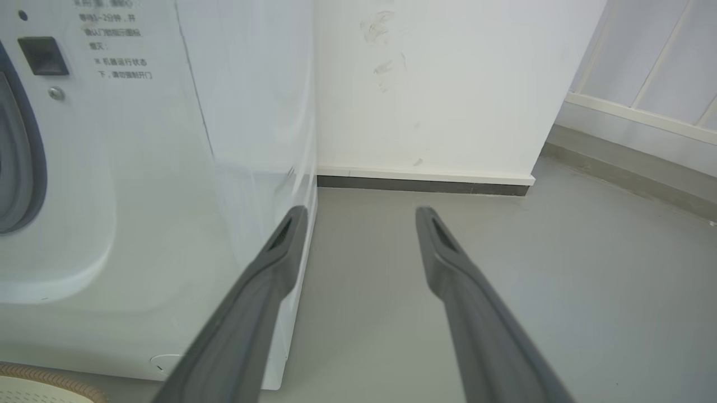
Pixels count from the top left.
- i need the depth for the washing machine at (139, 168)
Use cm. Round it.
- Close to 18 centimeters.
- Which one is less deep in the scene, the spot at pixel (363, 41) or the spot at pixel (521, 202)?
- The spot at pixel (363, 41), it seems.
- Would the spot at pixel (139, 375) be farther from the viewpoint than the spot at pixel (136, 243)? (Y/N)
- Y
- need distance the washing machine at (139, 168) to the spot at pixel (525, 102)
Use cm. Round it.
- Roughly 88 centimeters.
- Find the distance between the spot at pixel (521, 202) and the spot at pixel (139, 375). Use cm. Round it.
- Looks like 102 centimeters.
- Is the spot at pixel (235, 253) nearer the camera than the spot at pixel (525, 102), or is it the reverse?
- Going with the spot at pixel (235, 253).
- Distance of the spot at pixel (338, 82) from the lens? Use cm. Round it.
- That's 74 centimeters.
